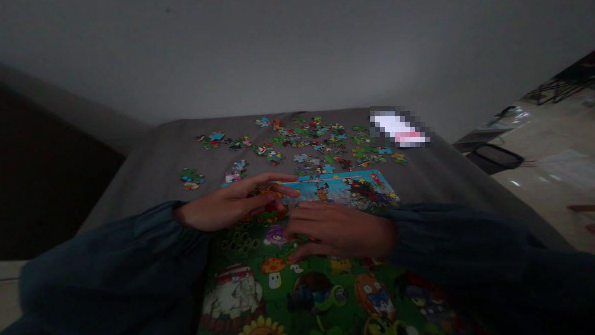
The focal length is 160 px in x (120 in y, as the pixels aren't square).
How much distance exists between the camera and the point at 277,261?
20.7 cm

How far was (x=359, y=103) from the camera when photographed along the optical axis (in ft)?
1.55

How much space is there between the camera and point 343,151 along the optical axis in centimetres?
35.7

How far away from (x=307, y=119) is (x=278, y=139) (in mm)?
124

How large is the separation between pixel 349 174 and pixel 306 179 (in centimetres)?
8.6

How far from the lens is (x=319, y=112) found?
1.489 feet

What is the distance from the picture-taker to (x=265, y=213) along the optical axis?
253 millimetres

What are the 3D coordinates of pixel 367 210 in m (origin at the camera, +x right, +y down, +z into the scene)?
(0.114, 0.094, 0.264)

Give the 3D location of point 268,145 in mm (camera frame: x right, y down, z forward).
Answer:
(-65, -65, 359)

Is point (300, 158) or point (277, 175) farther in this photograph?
point (300, 158)

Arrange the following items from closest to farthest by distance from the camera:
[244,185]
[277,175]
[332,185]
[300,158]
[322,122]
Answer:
[244,185] → [277,175] → [332,185] → [300,158] → [322,122]

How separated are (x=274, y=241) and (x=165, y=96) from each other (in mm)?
542

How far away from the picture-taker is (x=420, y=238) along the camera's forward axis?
0.547 ft

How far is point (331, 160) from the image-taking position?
1.111ft

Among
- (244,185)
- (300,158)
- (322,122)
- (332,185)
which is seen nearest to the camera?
(244,185)

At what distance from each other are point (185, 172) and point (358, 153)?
1.170 feet

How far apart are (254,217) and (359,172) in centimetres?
21.9

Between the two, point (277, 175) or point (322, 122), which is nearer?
point (277, 175)

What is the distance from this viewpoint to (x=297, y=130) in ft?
1.32

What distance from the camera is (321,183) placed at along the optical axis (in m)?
0.30

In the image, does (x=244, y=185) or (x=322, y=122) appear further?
(x=322, y=122)

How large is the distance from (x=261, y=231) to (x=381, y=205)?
19.8cm

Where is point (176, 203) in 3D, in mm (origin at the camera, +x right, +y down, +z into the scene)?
(-125, 50, 165)
